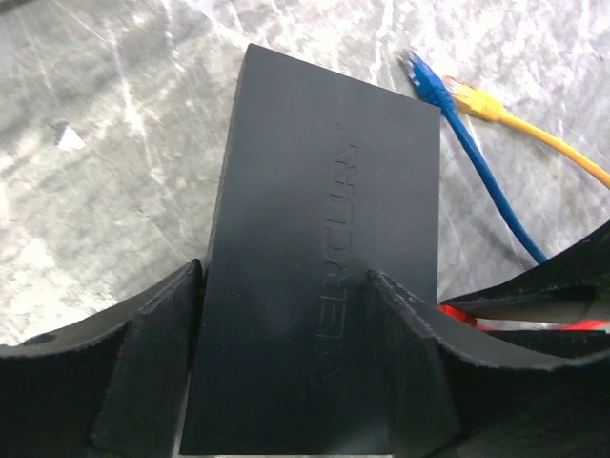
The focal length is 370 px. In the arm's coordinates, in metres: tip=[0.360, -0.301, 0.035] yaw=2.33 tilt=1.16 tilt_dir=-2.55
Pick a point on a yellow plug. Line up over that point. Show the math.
Yellow plug: at (475, 102)
Where the gripper would land: (288, 275)
Error right in the image ≈ 0.117 m
Error up in the image ≈ 0.112 m
Image right, in the arm's axes = (cos(yaw), sin(yaw)) = (cos(2.33), sin(2.33)) = (-0.688, 0.725)
Image up, in the arm's axes = (-sin(yaw), cos(yaw)) = (-0.725, -0.688)
Move = error right × image right + error up × image up = 0.117 × (-0.688, 0.725) + 0.112 × (-0.725, -0.688) = (-0.162, 0.008) m
Target = tip + move = (0.360, -0.301) + (-0.162, 0.008) = (0.198, -0.293) m
Length of the move = √((-0.162)² + 0.008²) = 0.162 m
Lined up before the move (within 0.02 m)? 0.162 ≥ 0.02, so no
